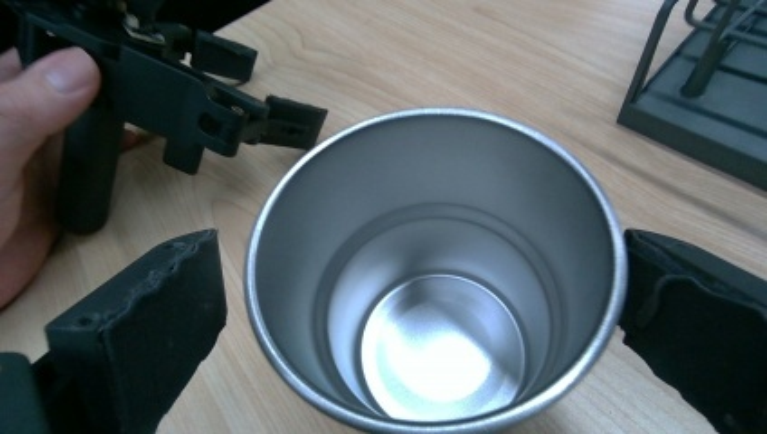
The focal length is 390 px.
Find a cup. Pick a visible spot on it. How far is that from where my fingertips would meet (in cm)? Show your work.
Where the fingertips would meet: pixel (413, 239), depth ≈ 11.2 cm
Cup: pixel (435, 266), depth ≈ 14.1 cm
Forward = object depth − fingertip depth = 14.1 − 11.2 = 2.9 cm
Right of the fingertips ≈ 1.0 cm
Down from the fingertips ≈ 1.1 cm
Straight-line distance = √(forward² + right² + down²) = √(2.9² + 1.0² + 1.1²) = 3.3 cm
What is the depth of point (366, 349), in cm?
13.7
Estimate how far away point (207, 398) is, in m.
0.157
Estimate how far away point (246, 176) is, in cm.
22.6
